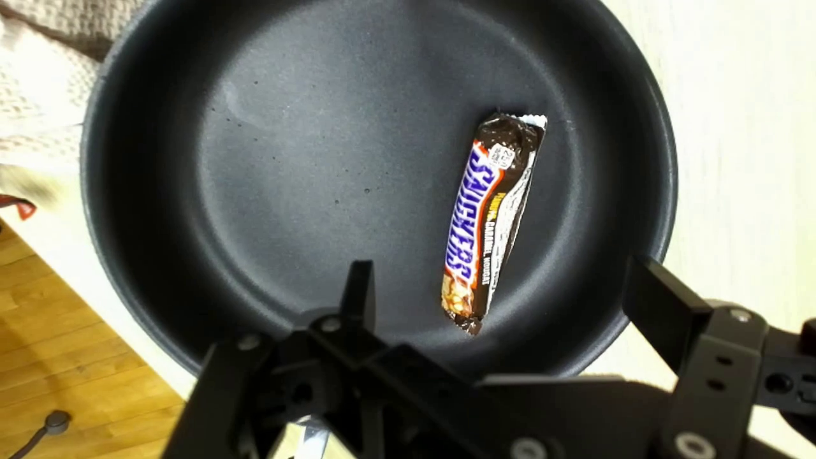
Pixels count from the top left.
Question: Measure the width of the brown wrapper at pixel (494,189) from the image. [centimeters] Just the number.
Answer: 3.9

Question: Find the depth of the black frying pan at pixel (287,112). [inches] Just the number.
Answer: 10.0

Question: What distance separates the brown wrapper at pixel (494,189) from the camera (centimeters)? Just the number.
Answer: 24.4

